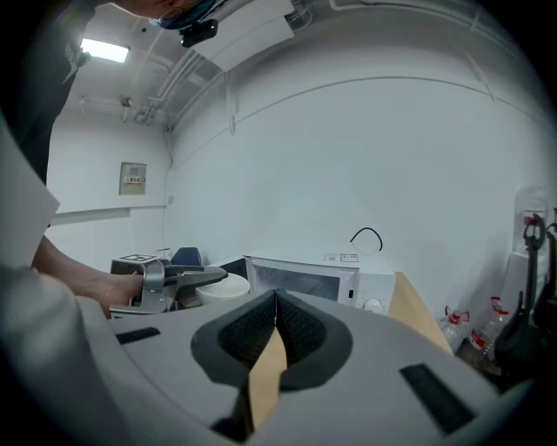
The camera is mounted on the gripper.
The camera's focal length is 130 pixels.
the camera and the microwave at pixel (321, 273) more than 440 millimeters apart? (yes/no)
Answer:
no
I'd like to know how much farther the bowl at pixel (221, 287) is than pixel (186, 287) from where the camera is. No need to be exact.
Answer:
37 millimeters
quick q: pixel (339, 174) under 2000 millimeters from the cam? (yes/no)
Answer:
yes
